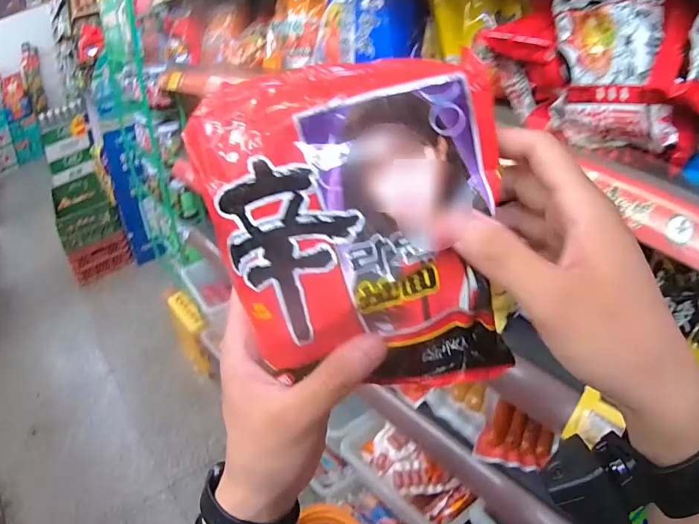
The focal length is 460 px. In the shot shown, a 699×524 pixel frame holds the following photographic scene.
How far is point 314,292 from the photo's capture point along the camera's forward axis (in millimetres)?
207

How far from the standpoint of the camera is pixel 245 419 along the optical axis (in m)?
0.23

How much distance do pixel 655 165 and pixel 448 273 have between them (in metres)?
0.20

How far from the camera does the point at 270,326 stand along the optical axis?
21.3cm

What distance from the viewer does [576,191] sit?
0.570ft

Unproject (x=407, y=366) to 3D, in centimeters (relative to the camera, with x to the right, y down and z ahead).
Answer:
(3.1, 5.6, 24.1)

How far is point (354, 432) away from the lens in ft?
2.53

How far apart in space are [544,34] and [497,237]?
0.24m

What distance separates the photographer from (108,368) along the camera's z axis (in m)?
1.58

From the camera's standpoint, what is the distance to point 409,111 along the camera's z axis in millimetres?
187

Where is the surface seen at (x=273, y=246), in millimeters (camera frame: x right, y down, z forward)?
(-33, -7, 202)

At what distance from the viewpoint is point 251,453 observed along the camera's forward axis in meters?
0.22

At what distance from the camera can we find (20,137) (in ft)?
15.70

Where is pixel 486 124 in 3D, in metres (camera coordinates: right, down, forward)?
(0.059, -0.061, 0.190)
